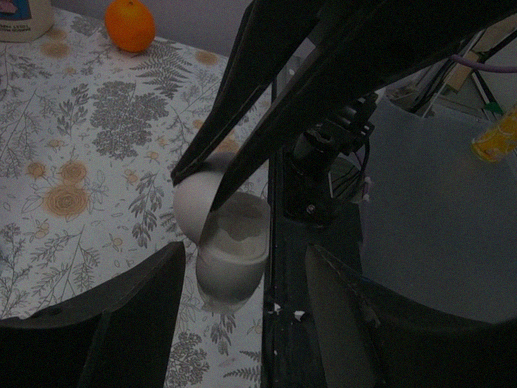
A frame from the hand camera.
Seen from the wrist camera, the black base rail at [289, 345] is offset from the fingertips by 1.8 inches right.
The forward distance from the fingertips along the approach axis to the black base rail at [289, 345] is 1.4 inches.
